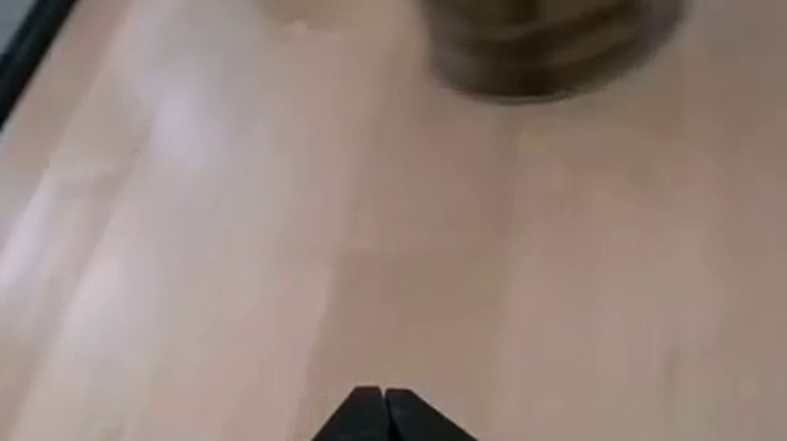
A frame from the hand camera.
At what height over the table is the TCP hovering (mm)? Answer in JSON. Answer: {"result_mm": 49}
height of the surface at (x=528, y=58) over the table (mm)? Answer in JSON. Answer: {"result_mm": 16}
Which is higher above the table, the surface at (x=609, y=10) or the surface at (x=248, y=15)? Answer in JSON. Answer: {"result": "surface at (x=609, y=10)"}
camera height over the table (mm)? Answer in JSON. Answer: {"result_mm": 146}
